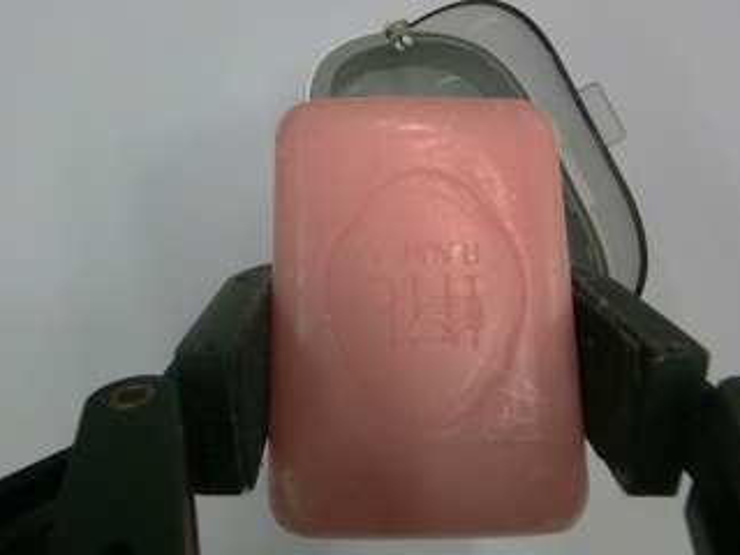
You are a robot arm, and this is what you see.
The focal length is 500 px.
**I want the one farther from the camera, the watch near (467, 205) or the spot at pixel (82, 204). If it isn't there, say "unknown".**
unknown

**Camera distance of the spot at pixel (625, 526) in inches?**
6.9 inches

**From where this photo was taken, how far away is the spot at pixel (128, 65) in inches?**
9.1 inches

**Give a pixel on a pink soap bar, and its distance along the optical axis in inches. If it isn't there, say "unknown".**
(426, 313), 3.3 inches

